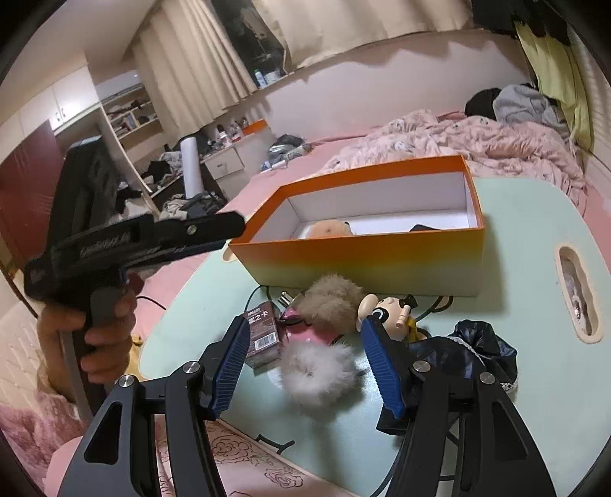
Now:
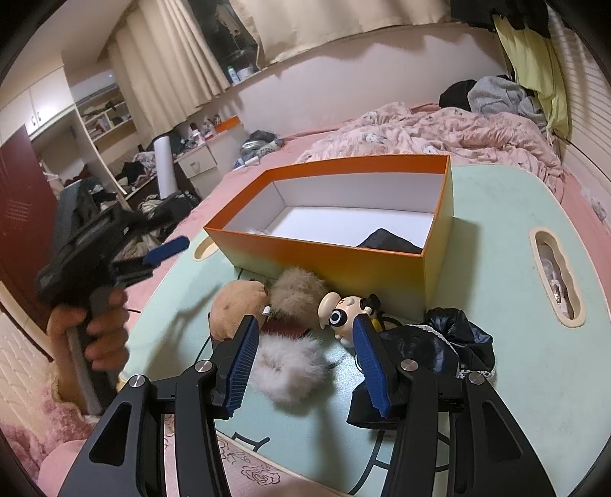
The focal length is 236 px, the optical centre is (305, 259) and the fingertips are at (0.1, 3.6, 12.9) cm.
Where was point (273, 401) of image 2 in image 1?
[302, 405]
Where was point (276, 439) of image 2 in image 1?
[302, 442]
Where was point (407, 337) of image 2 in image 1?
[439, 348]
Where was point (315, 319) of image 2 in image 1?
[350, 324]
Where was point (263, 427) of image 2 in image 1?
[289, 430]
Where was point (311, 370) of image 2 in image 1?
[343, 376]
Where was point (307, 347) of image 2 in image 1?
[340, 353]
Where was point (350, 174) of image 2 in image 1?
[381, 181]
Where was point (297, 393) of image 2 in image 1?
[327, 398]
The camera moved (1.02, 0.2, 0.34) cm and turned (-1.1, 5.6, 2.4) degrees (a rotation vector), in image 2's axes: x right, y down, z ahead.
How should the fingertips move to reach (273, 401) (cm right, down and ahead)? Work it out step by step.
Match in image 1: (302, 405)
Lens distortion: too large to triangulate
Estimated depth ~ 15.1 cm
Right of the camera ~ -2.4 cm
Down from the camera ~ 10.5 cm
Offset = (right, down, depth) - fingertips = (-2.4, 10.5, 15.1) - (0.1, 3.6, 12.9) = (-2.5, 6.9, 2.2) cm
Between the fingers? no
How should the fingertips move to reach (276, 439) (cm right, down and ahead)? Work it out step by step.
Match in image 1: (302, 442)
Lens distortion: too large to triangulate
Estimated depth ~ 12.8 cm
Right of the camera ~ -2.0 cm
Down from the camera ~ 12.5 cm
Offset = (right, down, depth) - fingertips = (-2.0, 12.5, 12.8) - (0.1, 3.6, 12.9) = (-2.1, 8.9, -0.1) cm
Between the fingers? no
